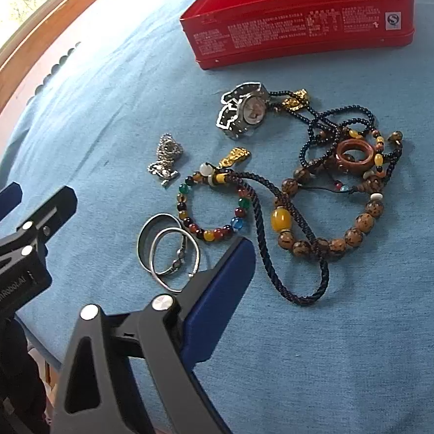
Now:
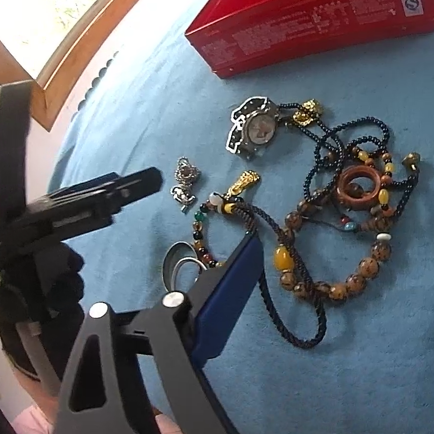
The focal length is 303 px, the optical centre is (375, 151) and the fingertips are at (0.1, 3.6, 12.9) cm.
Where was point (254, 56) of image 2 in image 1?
[243, 50]
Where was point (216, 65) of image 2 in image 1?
[202, 55]
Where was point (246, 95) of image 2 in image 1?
[235, 83]
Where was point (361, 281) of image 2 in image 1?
[359, 234]
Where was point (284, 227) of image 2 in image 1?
[282, 190]
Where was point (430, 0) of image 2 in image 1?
[408, 19]
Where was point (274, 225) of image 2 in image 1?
[274, 188]
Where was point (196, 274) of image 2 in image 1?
[179, 245]
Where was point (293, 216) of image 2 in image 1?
[290, 182]
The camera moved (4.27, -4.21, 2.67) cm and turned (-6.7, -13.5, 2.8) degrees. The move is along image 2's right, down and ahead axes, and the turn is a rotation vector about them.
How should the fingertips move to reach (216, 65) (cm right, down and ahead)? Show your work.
Match in image 1: (202, 55)
Lens distortion: too large to triangulate
Depth by eye ≈ 28.2 cm
Right of the camera ≈ -17.1 cm
Down from the camera ≈ -9.2 cm
Offset = (right, down, depth) - fingertips = (-17.1, -9.2, 28.2) - (0.1, 3.6, 12.9) = (-17.2, -12.8, 15.3) cm
Would closing now pinch that exact spot? no
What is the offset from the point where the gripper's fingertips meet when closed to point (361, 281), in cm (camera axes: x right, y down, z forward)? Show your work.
Match in image 1: (359, 234)
Lens distortion: too large to triangulate
Depth by eye ≈ 15.4 cm
Right of the camera ≈ -0.8 cm
Down from the camera ≈ 7.1 cm
Offset = (right, down, depth) - fingertips = (-0.8, 7.1, 15.4) - (0.1, 3.6, 12.9) = (-0.9, 3.5, 2.5) cm
Would closing now pinch that exact spot? no
